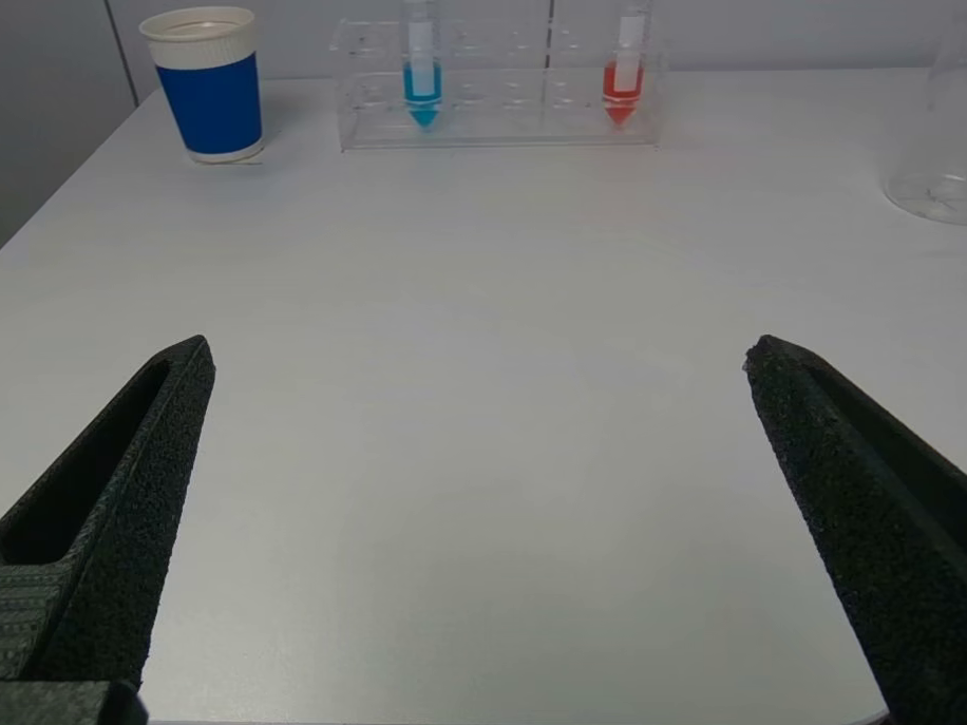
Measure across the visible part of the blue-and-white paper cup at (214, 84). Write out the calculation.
Physical size: about 6.5 cm
Edges: (163, 88), (258, 82)
Size in the image = sqrt((258 - 163)^2 + (88 - 82)^2) = 95 px
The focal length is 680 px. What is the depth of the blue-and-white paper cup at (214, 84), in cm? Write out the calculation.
Depth = focal length * physical size / size in the image = 680 * 6.5 / 95 = 46.5 cm
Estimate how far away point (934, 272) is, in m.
0.373
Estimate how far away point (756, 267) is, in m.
0.381
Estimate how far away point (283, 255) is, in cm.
40.4
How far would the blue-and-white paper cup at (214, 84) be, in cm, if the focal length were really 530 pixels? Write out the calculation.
Depth = focal length * physical size / size in the image = 530 * 6.5 / 95 = 36.3 cm
